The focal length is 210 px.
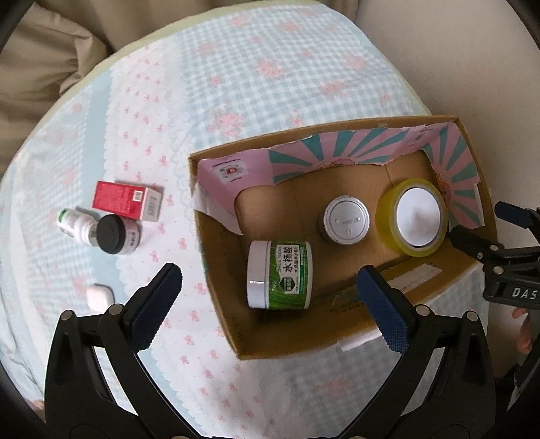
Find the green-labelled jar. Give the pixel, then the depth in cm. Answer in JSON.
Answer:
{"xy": [279, 274], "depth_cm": 16.5}

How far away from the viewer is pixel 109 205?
0.217 metres

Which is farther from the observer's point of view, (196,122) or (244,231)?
(196,122)

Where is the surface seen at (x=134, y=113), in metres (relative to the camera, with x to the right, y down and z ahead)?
(-0.239, -0.167, 0.281)

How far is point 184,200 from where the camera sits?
0.253 meters

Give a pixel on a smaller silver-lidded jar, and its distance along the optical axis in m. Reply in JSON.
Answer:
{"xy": [346, 223], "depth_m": 0.201}

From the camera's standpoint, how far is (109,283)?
233 mm

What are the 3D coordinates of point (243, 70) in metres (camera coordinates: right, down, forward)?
(-0.042, -0.226, 0.285)

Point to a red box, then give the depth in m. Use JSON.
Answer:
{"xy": [127, 201], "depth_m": 0.218}

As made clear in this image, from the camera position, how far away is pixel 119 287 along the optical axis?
232mm

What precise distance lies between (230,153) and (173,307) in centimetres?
20.8

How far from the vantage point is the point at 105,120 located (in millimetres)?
283

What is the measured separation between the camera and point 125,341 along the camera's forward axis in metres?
0.046

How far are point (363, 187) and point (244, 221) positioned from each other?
6.07 inches

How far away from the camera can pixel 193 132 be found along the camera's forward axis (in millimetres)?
268

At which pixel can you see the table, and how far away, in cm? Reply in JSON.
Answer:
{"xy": [236, 68], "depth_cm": 28.7}

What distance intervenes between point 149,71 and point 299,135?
0.368m

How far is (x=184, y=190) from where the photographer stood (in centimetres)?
25.5

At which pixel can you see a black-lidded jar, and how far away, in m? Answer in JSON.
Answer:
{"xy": [116, 235], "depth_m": 0.207}

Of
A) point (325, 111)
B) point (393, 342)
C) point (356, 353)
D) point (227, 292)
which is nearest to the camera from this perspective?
point (393, 342)

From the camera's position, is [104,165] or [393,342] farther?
[104,165]

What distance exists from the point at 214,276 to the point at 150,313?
77 millimetres

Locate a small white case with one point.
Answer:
[99,296]
